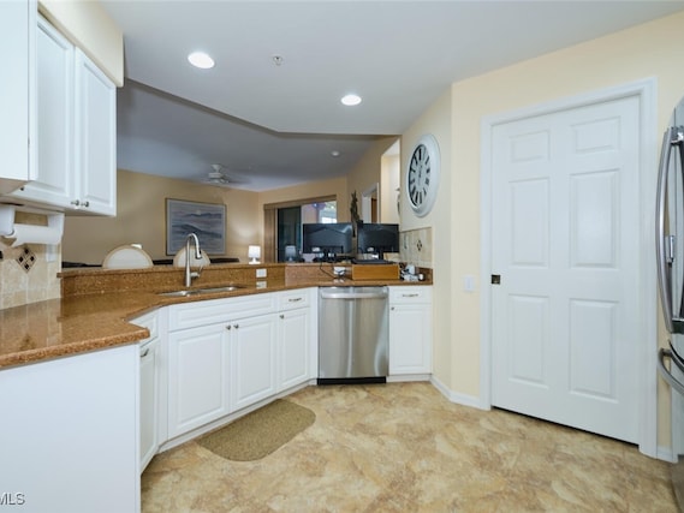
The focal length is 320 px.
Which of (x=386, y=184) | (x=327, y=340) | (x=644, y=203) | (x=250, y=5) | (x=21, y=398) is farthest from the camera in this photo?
(x=386, y=184)

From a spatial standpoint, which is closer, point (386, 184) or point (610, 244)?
point (610, 244)

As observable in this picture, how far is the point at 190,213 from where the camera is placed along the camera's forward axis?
6.47 metres

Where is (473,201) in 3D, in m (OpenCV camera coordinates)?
(0.94, -0.40, 2.39)

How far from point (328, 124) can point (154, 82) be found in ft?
4.87

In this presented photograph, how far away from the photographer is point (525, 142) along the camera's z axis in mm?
2217

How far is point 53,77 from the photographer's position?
4.16 feet

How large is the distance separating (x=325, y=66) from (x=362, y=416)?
2.36 meters

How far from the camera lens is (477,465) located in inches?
68.2

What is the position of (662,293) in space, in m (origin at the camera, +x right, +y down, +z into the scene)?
(1.41, 0.16, 1.50)

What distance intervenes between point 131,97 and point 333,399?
10.6 feet

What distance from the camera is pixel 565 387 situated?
2123 mm

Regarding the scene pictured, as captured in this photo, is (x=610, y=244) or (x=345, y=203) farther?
(x=345, y=203)

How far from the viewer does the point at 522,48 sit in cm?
204

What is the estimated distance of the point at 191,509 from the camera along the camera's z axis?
4.48 feet

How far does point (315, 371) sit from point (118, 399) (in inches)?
68.1

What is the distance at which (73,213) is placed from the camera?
1.62 meters

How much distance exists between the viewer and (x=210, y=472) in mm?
1597

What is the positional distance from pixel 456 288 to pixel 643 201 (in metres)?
1.14

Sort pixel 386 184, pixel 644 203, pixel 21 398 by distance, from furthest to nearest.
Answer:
pixel 386 184 → pixel 644 203 → pixel 21 398

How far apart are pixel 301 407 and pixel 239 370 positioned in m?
0.55

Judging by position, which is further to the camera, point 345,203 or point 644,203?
point 345,203

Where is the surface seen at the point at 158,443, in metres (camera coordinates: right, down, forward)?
(-0.98, 1.00, 1.66)
